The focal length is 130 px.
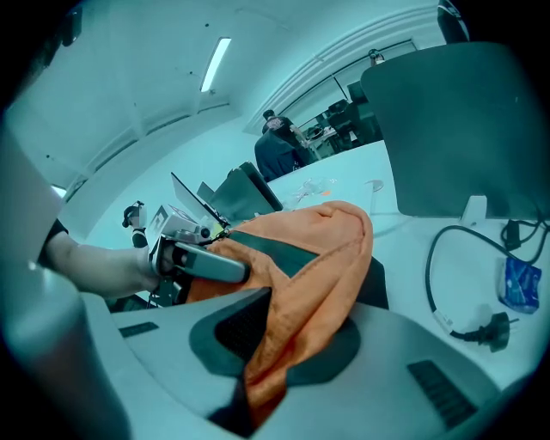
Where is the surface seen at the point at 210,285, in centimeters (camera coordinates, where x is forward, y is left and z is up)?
(14.8, 8.4, -8.1)

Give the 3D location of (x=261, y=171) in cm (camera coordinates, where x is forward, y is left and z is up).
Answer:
(132.6, 15.2, 54.9)

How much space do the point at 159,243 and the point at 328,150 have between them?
3.367 m

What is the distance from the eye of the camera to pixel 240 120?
297.6cm

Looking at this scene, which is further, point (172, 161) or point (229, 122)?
point (229, 122)

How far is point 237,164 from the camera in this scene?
9.632ft

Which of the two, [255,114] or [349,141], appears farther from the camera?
[255,114]

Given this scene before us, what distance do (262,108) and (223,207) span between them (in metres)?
2.886

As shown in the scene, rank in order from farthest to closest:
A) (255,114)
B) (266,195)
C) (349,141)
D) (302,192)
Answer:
(255,114) > (349,141) > (302,192) > (266,195)

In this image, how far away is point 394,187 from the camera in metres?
0.253

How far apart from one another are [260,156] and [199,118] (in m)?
2.869

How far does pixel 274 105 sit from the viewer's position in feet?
7.719

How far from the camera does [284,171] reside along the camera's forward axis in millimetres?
1148

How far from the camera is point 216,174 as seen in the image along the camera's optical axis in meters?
2.686

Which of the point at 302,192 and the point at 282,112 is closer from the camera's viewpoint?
the point at 302,192

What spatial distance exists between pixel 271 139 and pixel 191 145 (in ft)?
8.286

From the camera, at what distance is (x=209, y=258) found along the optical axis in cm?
14.2

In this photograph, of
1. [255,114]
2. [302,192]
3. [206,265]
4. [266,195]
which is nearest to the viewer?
[206,265]

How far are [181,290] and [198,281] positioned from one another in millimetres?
33

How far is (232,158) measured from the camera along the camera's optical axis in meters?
2.868

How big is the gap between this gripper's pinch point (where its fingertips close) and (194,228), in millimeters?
172

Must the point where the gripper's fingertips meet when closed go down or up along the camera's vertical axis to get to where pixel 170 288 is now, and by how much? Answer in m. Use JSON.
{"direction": "down", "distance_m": 0.042}

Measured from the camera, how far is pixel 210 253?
5.74 inches

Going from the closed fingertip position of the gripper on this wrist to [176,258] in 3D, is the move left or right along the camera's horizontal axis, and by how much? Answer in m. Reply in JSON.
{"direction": "left", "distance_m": 0.137}

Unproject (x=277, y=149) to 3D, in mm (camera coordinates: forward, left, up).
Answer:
(1022, -10, 631)

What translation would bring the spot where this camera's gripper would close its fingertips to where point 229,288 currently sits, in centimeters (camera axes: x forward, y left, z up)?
(3.5, 4.9, -2.5)

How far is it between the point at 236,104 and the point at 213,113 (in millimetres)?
706
